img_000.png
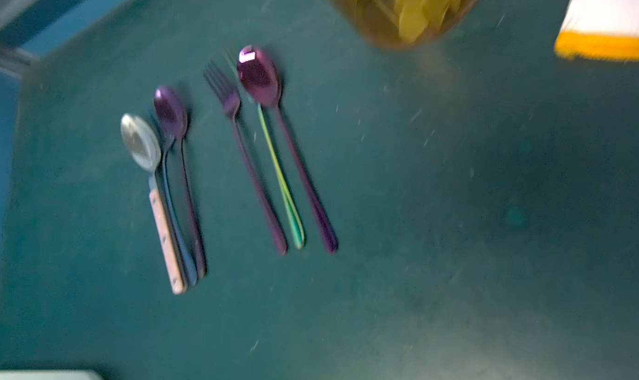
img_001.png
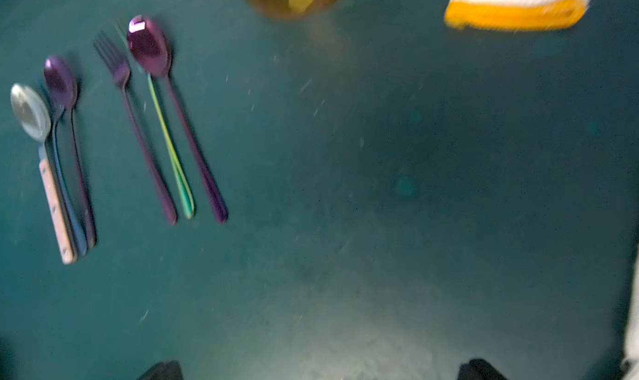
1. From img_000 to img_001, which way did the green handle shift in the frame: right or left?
left
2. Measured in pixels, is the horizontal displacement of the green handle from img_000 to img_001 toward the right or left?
left
